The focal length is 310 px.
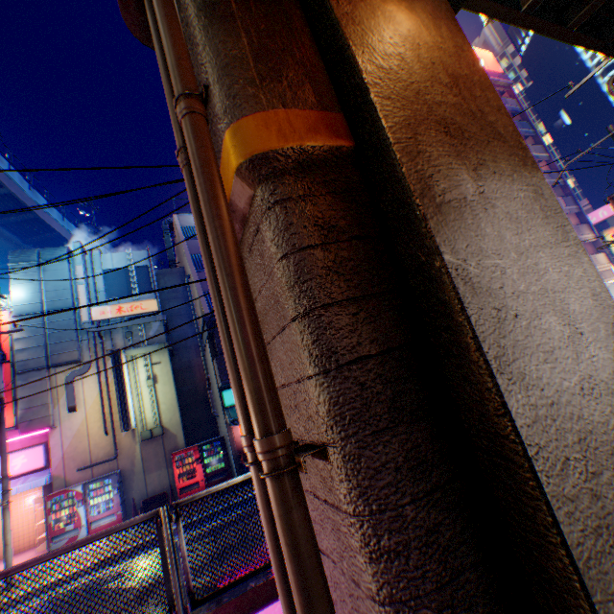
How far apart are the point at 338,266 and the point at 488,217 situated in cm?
111

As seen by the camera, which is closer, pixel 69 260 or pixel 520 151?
pixel 520 151

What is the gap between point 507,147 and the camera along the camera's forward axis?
2525 millimetres

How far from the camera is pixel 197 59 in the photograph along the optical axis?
2715 millimetres

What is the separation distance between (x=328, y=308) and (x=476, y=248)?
1.02 meters

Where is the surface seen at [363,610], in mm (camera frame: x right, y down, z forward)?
(329, 1778, 1798)

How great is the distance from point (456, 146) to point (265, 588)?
16.7 ft

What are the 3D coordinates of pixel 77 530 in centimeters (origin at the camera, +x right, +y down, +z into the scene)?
(-859, 834, 1148)

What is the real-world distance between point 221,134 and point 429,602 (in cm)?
324

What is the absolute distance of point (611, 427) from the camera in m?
1.84

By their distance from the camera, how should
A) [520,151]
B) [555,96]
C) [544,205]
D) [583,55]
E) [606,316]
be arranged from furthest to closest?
[555,96], [583,55], [520,151], [544,205], [606,316]

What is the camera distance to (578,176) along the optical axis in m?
59.8

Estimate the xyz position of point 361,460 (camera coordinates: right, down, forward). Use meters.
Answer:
(0.30, 0.86, 1.72)

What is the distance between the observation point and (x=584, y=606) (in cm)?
144

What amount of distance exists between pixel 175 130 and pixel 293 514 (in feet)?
11.2

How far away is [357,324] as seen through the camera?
1.93m

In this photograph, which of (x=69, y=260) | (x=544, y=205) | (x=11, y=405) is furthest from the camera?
(x=69, y=260)

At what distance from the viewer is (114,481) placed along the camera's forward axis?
40.3 feet

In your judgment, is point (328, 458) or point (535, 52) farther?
point (535, 52)

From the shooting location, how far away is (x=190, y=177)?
287 centimetres

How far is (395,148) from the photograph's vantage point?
201 cm

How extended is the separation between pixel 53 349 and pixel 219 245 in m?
15.5

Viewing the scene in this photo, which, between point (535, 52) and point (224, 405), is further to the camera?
point (535, 52)
